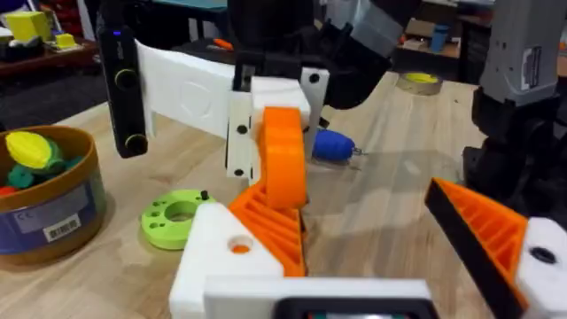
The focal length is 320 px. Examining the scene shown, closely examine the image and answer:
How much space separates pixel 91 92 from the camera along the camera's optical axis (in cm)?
289.6

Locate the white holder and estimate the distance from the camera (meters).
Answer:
[220,260], 0.098 meters

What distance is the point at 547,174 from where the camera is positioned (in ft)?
1.289

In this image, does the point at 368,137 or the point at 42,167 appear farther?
the point at 368,137

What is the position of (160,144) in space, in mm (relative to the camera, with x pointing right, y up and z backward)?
(-202, 30, -543)

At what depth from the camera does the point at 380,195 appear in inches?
17.85

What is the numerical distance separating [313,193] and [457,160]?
10.56 inches

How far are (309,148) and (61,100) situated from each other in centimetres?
317.6

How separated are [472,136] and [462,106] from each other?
0.148 metres

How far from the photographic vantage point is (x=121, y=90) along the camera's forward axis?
27.2 centimetres

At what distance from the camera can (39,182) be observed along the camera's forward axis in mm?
334

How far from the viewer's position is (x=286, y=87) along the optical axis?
0.658ft

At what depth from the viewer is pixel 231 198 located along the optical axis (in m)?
0.434

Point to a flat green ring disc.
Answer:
(177, 217)

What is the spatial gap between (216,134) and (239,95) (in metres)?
0.054

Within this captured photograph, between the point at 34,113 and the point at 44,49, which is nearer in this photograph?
the point at 44,49

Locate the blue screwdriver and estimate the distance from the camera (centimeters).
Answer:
[332,144], 49.4 centimeters

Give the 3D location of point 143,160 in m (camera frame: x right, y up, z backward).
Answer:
(-0.214, 0.003, -0.500)

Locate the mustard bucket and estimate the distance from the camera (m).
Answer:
(44, 204), 0.297 m

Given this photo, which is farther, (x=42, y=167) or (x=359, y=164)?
(x=359, y=164)

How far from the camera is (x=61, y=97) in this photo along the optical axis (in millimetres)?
2780
